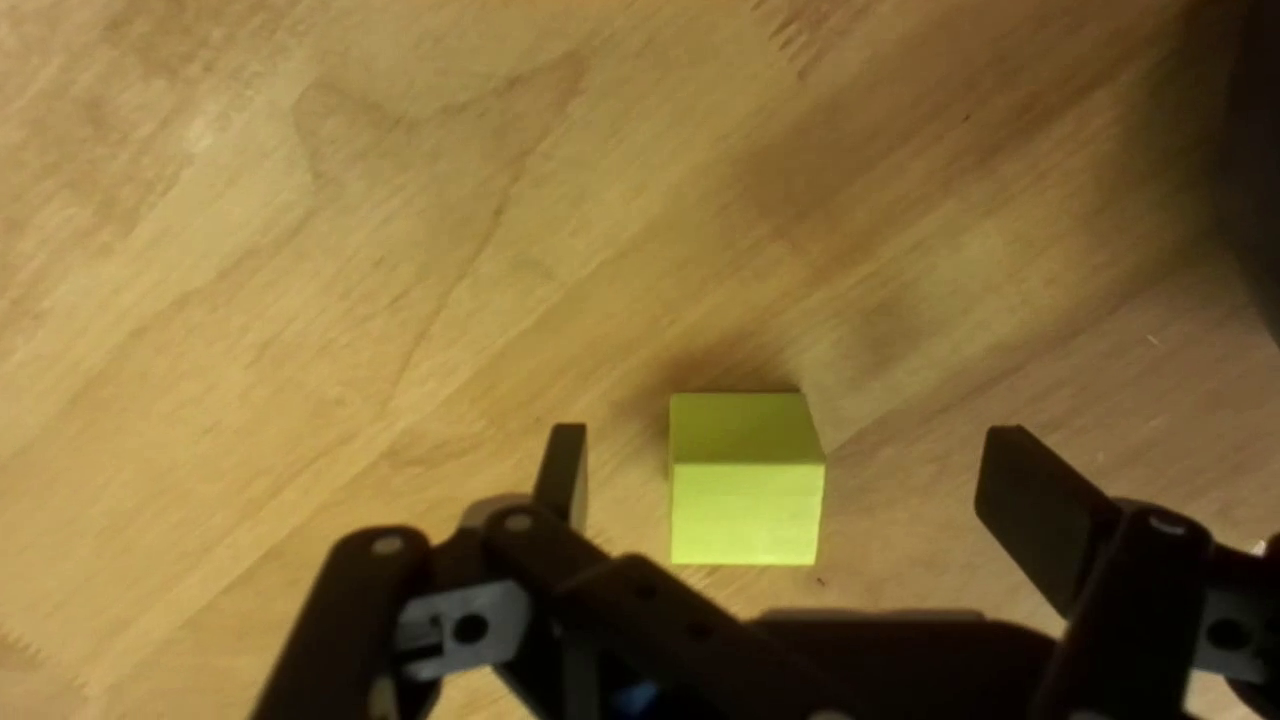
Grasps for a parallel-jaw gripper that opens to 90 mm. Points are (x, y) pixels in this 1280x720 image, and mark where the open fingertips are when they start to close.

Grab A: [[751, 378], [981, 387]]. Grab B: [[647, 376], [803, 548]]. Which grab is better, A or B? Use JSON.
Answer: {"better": "B", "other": "slips"}

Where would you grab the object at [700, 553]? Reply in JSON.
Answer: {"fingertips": [[626, 458], [847, 460]]}

